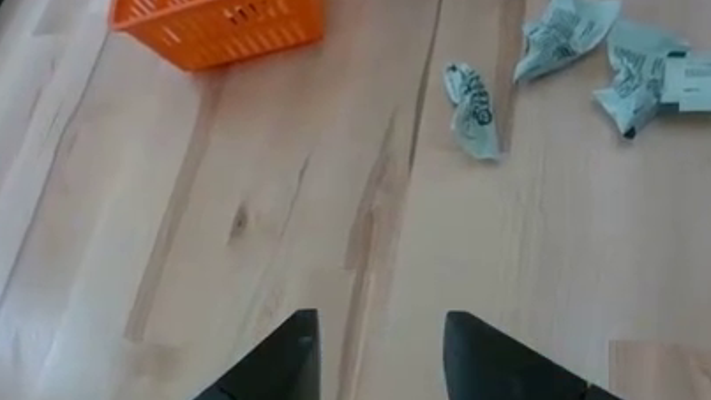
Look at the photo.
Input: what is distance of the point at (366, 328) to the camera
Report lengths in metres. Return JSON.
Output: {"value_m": 0.242}
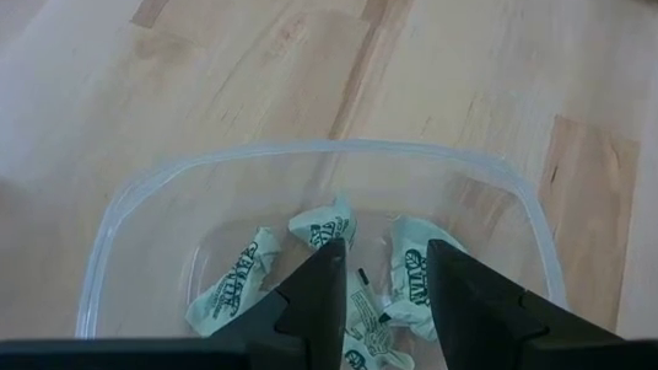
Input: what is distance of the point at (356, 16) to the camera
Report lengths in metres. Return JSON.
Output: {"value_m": 0.209}
